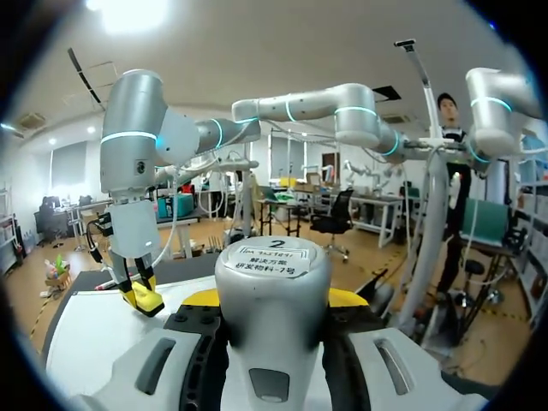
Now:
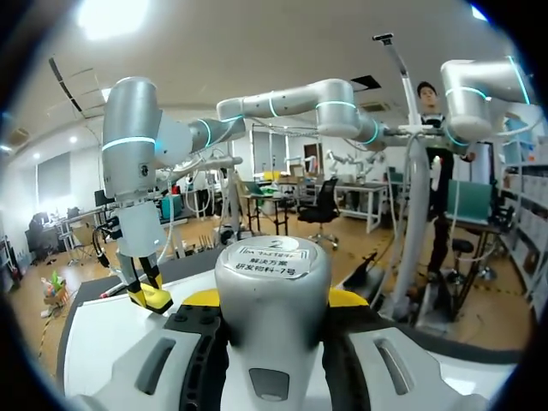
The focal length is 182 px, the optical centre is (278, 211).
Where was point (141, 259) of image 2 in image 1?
[135, 259]
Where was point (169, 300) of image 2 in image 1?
[161, 303]
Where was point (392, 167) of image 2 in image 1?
[409, 181]
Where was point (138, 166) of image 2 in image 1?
[134, 162]
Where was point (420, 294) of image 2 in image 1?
[427, 316]
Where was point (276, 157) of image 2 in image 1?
[293, 163]
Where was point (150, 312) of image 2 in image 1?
[140, 314]
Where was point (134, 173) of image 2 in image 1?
[129, 169]
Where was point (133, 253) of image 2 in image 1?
[123, 252]
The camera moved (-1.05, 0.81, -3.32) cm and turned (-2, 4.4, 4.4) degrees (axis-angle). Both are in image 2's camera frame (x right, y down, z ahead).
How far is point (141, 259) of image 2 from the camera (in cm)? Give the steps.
Match in image 1: (135, 259)
Lens distortion: too large to triangulate
Depth by eye ≈ 27.3 cm
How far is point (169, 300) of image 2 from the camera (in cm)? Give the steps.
Match in image 1: (161, 303)
Lens distortion: too large to triangulate
Depth by eye ≈ 28.0 cm
